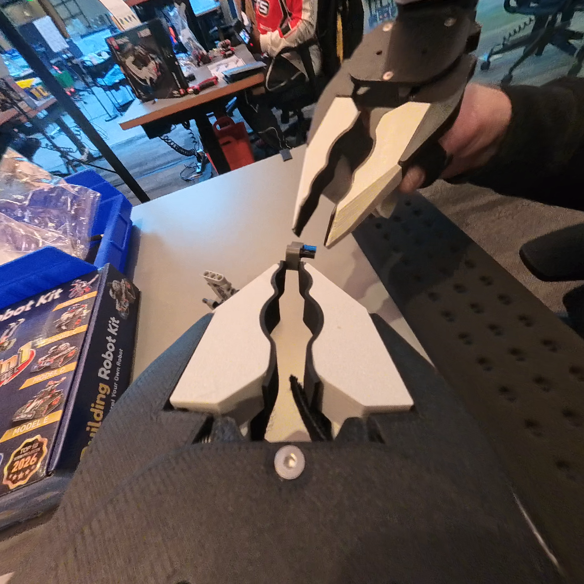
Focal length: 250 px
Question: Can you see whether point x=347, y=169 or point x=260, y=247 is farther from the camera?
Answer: point x=260, y=247

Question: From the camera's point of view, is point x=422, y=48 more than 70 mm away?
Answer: Yes

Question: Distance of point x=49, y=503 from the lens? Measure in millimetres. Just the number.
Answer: 196

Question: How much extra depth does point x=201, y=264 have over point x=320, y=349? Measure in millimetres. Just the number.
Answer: 274

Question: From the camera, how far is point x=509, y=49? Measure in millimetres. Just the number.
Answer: 2118

